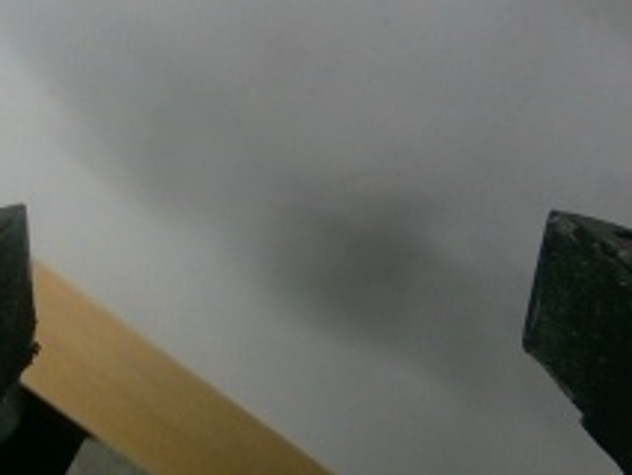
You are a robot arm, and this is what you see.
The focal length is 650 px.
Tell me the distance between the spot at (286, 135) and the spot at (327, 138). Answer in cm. 0.8
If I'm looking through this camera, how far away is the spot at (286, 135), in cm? 13.3
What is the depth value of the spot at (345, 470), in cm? 16.2
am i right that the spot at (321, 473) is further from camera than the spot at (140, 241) yep
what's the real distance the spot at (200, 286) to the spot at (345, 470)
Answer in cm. 5.9
